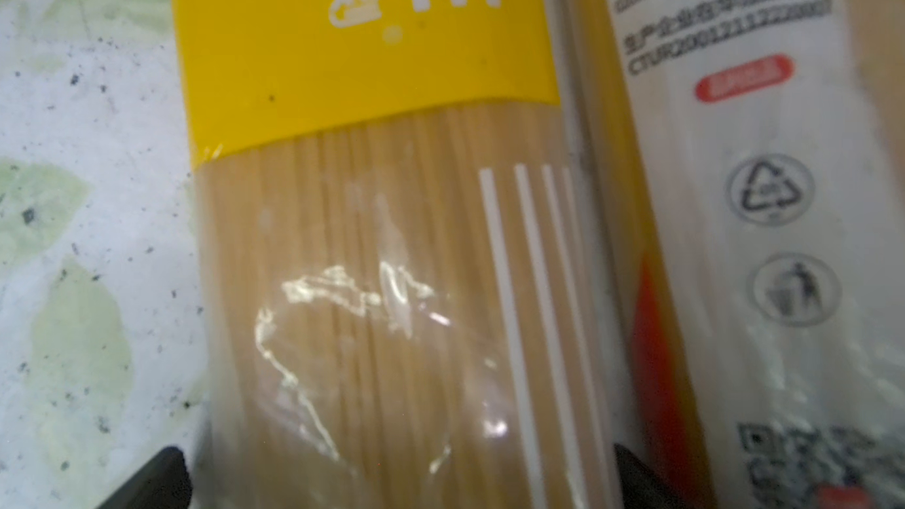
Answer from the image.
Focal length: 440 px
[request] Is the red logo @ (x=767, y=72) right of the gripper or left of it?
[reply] right
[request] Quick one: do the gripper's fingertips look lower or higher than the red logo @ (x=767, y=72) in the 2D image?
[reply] lower
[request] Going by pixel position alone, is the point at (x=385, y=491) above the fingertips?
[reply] no
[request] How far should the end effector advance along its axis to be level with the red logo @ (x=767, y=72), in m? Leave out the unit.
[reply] 0.013
